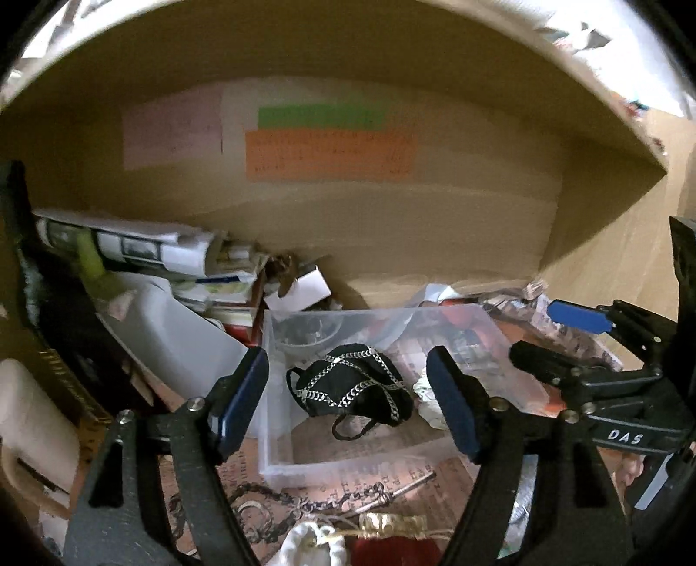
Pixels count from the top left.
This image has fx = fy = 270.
Of the two, the surface at (163, 241) and the surface at (362, 453), which one is farther back?
The surface at (362, 453)

Please report the distance between the lens and the surface at (549, 389).
~10.6 in

Please report the distance between the lens and the surface at (191, 100).
~8.6 in

Hey, which is nearer the camera, the surface at (539, 256) or the surface at (250, 239)?
The surface at (250, 239)

What distance separates the surface at (505, 257) from the camera?
~16.5 in

Checking: how far is the surface at (191, 100) from the surface at (362, 453)?
~16.6 in

